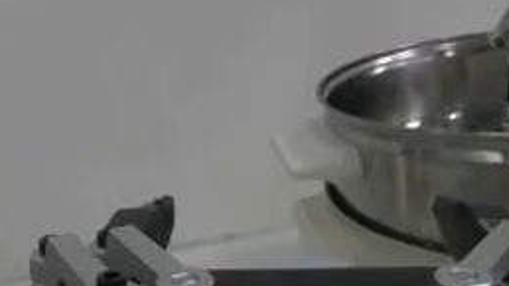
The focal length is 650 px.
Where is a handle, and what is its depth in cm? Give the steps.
Pixel: (316, 158)
Endpoints: (287, 169), (344, 143)
Apparent size = √((344 − 287)² + (169 − 143)²) = 63 px
Physical size ≈ 4.1 cm
Depth = focal length × physical size ÷ apparent size = 650 × 4.1 ÷ 63 = 42.3 cm
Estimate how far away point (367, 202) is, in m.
0.409
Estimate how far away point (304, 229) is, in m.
0.464
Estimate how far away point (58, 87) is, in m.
0.696
